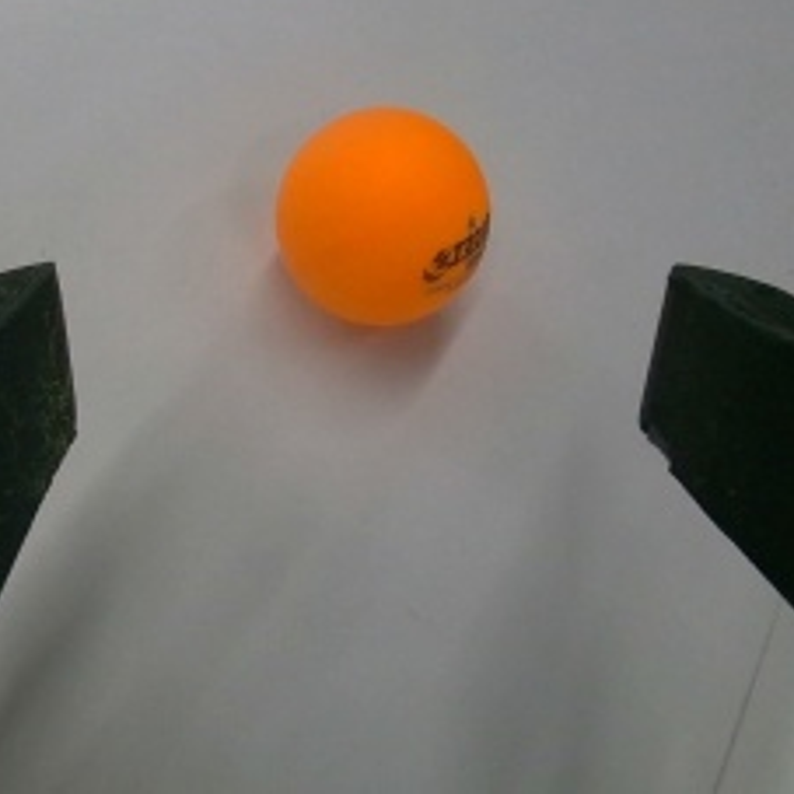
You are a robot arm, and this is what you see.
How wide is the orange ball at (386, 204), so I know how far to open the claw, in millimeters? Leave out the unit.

36

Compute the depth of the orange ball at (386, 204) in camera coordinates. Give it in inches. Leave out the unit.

4.9

